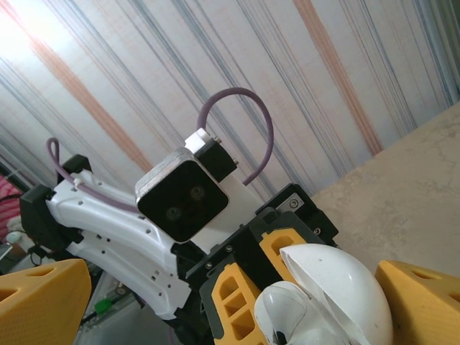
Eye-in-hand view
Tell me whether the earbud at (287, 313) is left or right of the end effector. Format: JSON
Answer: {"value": "right"}
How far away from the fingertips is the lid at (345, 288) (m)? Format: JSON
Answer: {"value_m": 0.035}
